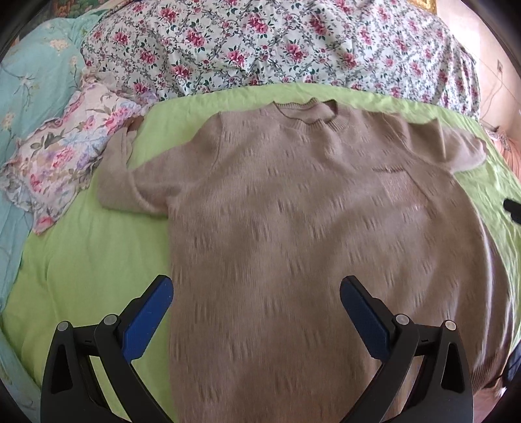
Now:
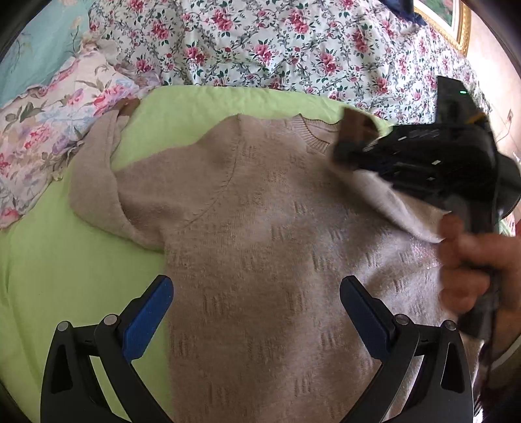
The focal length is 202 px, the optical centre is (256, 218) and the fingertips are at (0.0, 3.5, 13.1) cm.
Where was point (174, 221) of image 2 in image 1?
[176, 194]
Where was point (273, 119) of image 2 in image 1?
[249, 110]
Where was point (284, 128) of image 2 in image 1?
[259, 115]
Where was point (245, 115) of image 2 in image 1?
[225, 111]
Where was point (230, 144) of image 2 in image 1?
[214, 135]
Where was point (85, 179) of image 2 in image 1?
[108, 181]
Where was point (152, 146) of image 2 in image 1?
[158, 148]
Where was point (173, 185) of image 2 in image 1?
[175, 173]
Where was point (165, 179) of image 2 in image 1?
[169, 170]
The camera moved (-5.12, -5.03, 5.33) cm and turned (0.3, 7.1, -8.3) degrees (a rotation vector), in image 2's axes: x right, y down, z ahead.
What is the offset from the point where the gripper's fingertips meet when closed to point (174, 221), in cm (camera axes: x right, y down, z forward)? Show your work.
Match in image 1: (176, 194)
Lens distortion: too large to triangulate
Depth by eye ≈ 18.1 cm
Right of the camera ≈ -7.8 cm
Down from the camera ≈ 0.3 cm
Offset = (right, down, depth) − fingertips = (-7.8, 0.3, 18.1) − (0.0, 3.5, 13.1) = (-7.8, -3.2, 5.0) cm
Would the fingertips close on that exact spot? no
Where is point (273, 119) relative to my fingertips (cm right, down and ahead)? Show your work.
Match in image 1: (249, 110)
Lens distortion: large, but it has little effect on this depth
Corrected for the turn = (249, 110) rotated by (-0.3, -7.1, 8.3) degrees = (240, 109)
Shift in x = 240 − 273 = -33 px
Pixels from centre = 240 − 256 = -16 px
Depth = (focal length × move right − pixels from centre × move ahead) ÷ shift = (202 × (-5.12) − (-16) × 5.33) ÷ (-33) = (-1034.24 − (-85.28)) ÷ (-33) = -948.96 ÷ (-33) = 28.8 cm
Right of the camera ≈ 2.6 cm
Down from the camera ≈ -15.4 cm
Offset = (right, down, depth) − fingertips = (2.6, -15.4, 28.8) − (0.0, 3.5, 13.1) = (2.6, -18.9, 15.7) cm
Would the fingertips close on that exact spot? no
